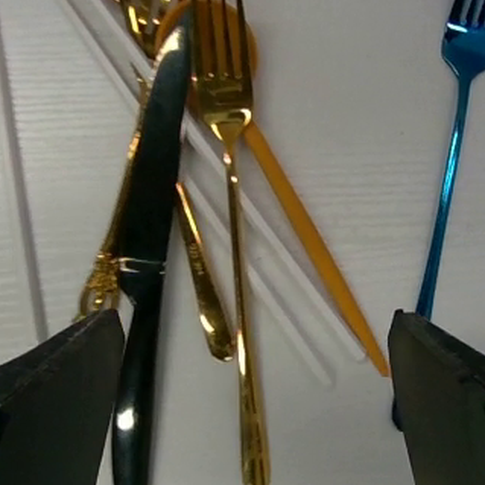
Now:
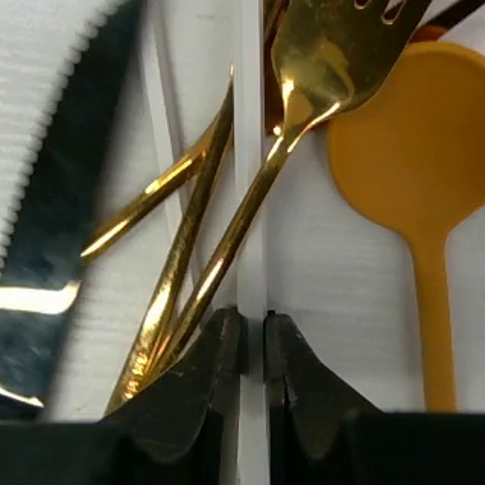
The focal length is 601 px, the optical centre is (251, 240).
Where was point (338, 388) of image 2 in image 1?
on the gripper
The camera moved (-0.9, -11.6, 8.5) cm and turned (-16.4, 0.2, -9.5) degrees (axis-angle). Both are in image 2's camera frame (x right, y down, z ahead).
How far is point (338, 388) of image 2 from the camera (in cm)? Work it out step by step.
In image 1: it moves with the camera, so can't triangulate
Estimated depth ≈ 9.2 cm
